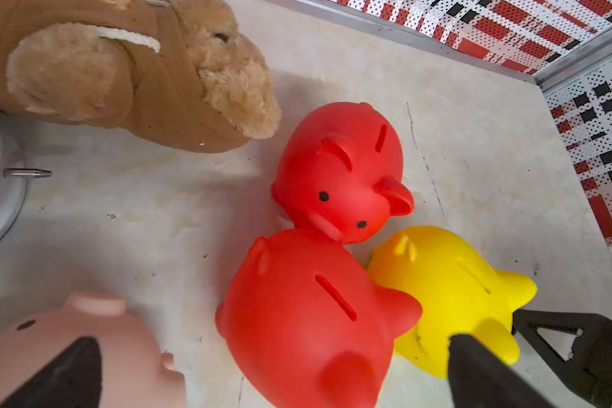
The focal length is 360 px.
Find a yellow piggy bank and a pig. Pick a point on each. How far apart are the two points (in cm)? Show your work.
Yellow piggy bank: pixel (425, 262), depth ≈ 28.9 cm
Pig: pixel (340, 190), depth ≈ 26.7 cm
Gap in the image plane ≈ 9.2 cm
Depth gap = 28.9 − 26.7 = 2.2 cm
Distance = √(gap in the image plane² + depth gap²) = √(9.2² + 2.2²) = 9.5 cm
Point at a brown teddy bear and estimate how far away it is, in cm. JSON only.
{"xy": [71, 49], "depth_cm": 16.8}
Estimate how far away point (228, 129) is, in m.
0.256
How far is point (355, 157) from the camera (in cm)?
26.1
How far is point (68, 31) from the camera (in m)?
0.169
